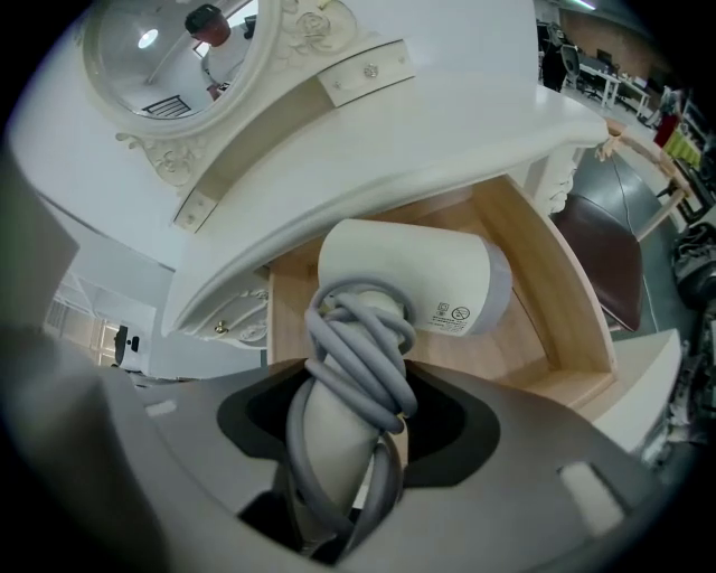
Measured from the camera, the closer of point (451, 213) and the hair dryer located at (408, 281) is the hair dryer located at (408, 281).
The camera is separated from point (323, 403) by 6.3 cm.
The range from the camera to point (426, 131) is 12.4 cm.
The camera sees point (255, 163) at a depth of 33.3 cm.
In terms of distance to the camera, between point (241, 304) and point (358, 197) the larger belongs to point (241, 304).
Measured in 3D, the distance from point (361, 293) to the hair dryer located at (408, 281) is 2.7 cm.
